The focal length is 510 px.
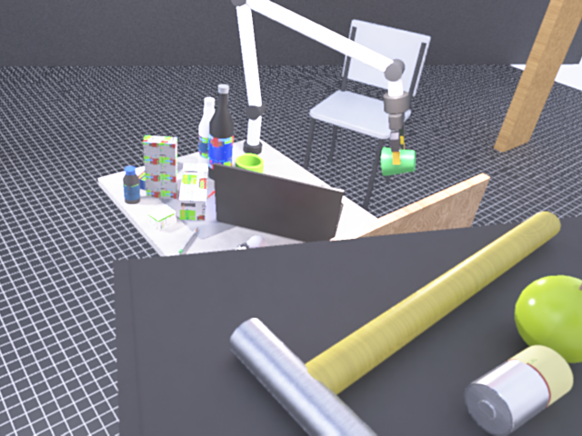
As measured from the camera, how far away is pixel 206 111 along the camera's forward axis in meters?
1.572

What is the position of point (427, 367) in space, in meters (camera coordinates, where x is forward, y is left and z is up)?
(0.353, -0.092, -0.101)

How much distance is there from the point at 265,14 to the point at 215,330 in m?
1.358

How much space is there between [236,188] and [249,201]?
0.165 feet

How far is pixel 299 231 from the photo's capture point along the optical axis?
4.532 feet

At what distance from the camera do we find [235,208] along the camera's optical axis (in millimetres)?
1380

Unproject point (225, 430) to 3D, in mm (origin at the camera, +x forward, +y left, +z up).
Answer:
(295, 38, -123)

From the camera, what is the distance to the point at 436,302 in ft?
1.219

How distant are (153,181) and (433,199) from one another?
0.785 m

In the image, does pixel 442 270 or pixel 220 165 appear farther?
pixel 220 165

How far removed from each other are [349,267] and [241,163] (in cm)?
129.6

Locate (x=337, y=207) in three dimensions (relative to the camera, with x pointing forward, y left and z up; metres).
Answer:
(1.284, -0.116, 0.026)

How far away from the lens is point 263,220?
1386 mm

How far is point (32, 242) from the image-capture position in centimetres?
225.8

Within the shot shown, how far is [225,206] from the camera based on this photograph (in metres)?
1.385

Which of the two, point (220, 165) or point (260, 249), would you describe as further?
point (220, 165)

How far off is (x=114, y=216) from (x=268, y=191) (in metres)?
1.446

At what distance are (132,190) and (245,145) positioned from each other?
48.1 cm

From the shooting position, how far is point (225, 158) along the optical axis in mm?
1573

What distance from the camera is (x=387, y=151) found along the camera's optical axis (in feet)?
5.336
